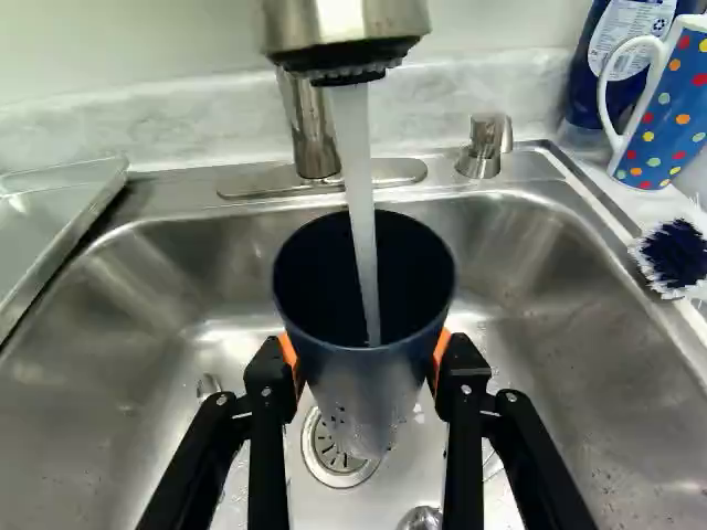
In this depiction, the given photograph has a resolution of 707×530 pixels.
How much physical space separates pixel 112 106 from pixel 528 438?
526mm

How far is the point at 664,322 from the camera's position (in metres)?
0.194

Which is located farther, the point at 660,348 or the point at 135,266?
the point at 135,266

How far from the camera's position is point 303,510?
1.008 feet

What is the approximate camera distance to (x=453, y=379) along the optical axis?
0.118 m

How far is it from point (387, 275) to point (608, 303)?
0.222m

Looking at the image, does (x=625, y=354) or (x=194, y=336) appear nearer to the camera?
(x=625, y=354)

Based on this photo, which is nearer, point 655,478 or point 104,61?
point 655,478

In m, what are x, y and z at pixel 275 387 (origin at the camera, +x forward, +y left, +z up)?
(0.122, 0.041, -0.051)

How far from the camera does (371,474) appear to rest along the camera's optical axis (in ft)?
1.064

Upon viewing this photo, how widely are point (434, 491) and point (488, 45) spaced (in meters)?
0.546

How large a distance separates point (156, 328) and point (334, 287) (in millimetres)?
344

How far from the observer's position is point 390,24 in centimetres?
6.4

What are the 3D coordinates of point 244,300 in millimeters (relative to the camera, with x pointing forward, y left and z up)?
(404, 184, -38)

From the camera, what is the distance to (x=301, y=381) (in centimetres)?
15.6

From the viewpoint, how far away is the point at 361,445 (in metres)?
0.164

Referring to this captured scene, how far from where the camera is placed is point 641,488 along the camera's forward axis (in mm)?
200

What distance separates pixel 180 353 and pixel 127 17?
1.380 ft

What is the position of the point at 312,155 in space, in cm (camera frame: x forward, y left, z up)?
(28.4, 5.7, 13.1)

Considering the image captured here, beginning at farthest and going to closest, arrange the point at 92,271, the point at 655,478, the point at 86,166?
the point at 86,166 → the point at 92,271 → the point at 655,478

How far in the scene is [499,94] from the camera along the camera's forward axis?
1.110ft

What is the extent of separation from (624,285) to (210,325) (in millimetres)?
510

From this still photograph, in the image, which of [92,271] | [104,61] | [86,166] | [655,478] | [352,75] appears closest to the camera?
[352,75]
